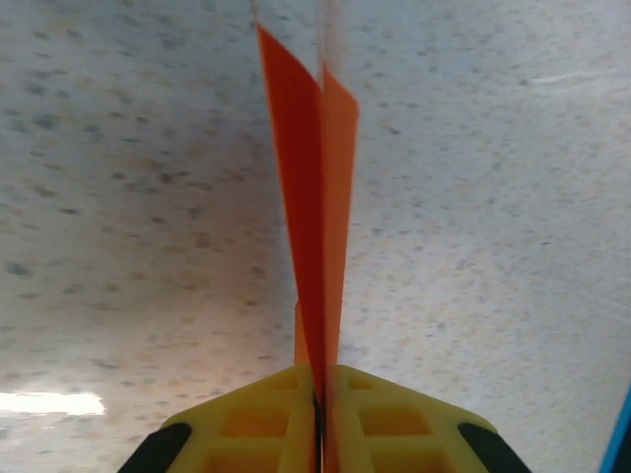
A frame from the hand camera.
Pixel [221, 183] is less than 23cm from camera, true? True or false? true
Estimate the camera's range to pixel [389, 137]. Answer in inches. 5.8in from the camera.
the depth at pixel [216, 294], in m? Maybe 0.121m.
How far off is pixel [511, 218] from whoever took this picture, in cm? Somewhere near 21.1cm.
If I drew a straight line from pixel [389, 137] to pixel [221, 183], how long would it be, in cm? 6.9cm
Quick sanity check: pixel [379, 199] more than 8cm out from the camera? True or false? true
